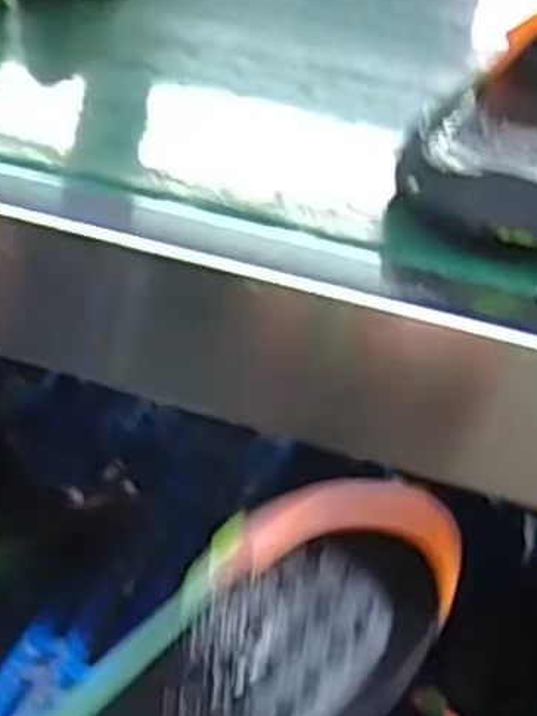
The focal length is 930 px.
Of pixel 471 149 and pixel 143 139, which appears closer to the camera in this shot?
pixel 471 149

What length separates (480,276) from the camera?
41.1cm

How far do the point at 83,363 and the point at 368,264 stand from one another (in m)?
0.586

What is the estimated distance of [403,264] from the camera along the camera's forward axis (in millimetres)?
415

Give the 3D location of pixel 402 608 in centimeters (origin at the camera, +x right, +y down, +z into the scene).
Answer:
(4.9, 9.3, 33.8)

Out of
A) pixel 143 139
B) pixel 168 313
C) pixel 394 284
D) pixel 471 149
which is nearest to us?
pixel 394 284

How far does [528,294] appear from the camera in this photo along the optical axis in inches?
16.03

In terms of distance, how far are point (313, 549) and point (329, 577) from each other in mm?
12

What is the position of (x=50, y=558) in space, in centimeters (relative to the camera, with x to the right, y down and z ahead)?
(-19.0, 17.4, 78.6)

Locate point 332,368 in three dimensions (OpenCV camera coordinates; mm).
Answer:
(47, 10, 712)

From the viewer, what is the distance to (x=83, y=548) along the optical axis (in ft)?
2.620

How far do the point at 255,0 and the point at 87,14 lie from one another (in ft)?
0.401

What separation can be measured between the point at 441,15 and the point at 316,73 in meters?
0.189

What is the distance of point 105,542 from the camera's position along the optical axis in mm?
807

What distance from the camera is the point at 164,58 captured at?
0.608 meters

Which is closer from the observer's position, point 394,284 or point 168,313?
point 394,284

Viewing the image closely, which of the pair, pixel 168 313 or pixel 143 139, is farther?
pixel 168 313

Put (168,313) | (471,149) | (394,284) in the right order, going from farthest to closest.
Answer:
(168,313) → (471,149) → (394,284)

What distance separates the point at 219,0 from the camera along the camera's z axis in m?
0.719

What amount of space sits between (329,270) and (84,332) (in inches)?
22.61

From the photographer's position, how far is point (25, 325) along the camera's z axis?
96.3cm

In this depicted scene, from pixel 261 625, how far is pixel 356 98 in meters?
0.362

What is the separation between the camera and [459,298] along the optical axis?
1.350 feet
